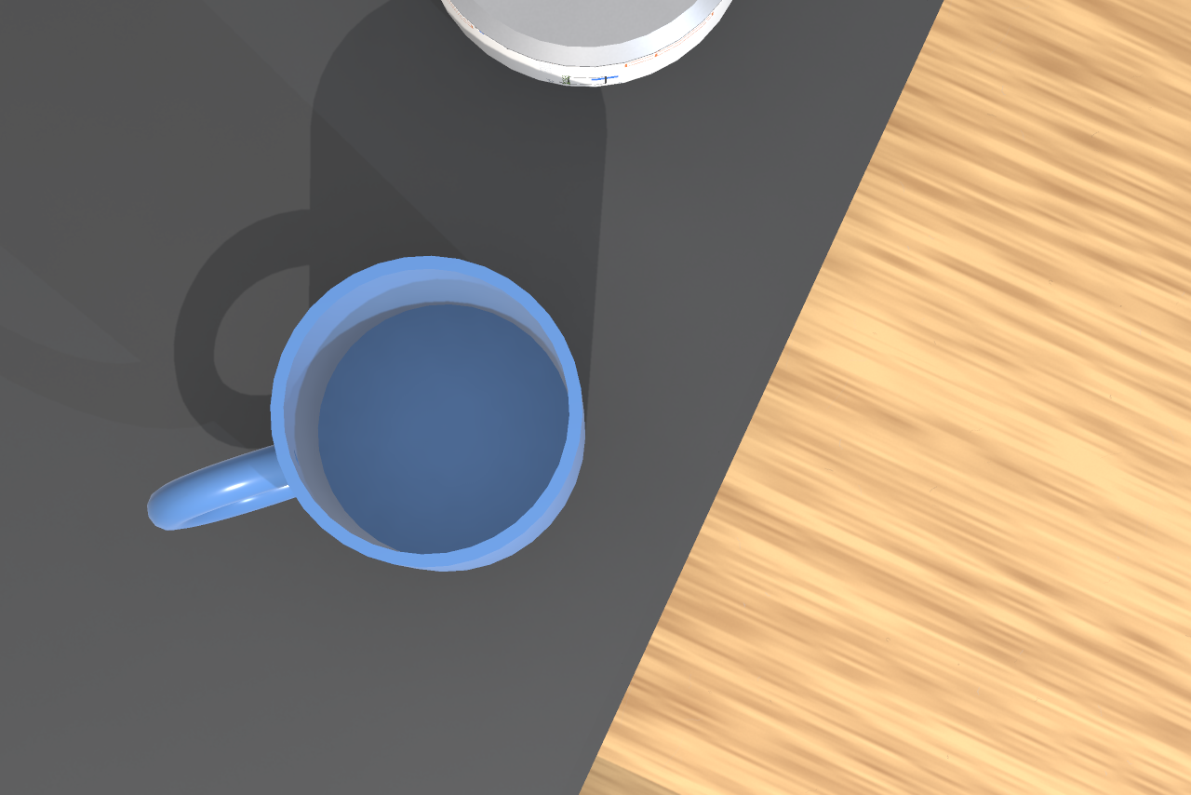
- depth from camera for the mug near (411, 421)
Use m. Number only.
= 0.700
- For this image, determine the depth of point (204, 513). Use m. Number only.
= 0.641
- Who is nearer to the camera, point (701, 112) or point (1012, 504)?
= point (701, 112)
